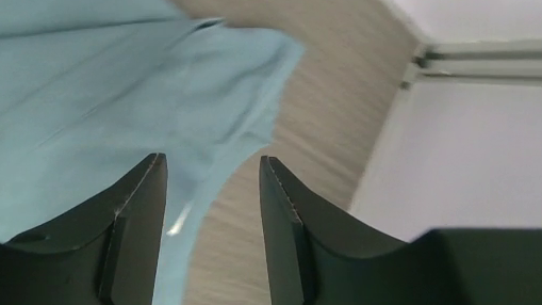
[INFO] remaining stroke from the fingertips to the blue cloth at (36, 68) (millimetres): 84
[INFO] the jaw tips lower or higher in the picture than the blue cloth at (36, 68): lower
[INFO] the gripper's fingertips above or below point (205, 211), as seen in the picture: above
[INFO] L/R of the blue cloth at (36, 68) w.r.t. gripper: left
